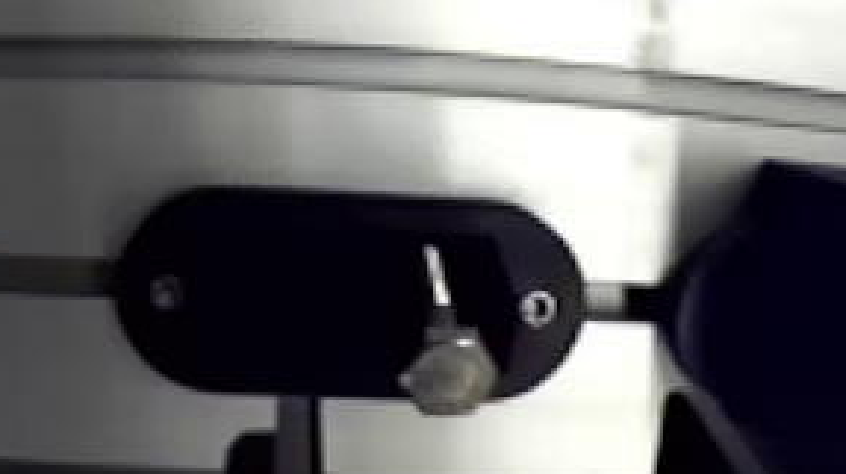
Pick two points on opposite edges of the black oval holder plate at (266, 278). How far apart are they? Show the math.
Actual size ≈ 10.3 cm
Opposite edges: (113, 286), (581, 305)
Size in pixels = √((581 - 113)² + (305 - 286)²) = 468 px
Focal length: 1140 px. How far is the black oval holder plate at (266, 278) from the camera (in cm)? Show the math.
Distance from the camera = focal length · actual size / size in pixels = 1140 · 10.3 / 468 = 25.1 cm
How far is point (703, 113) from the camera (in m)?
0.254
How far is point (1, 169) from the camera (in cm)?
24.8
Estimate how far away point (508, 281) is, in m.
0.245
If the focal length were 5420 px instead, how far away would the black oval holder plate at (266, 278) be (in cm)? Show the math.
Distance from the camera = focal length · actual size / size in pixels = 5420 · 10.3 / 468 = 119.3 cm
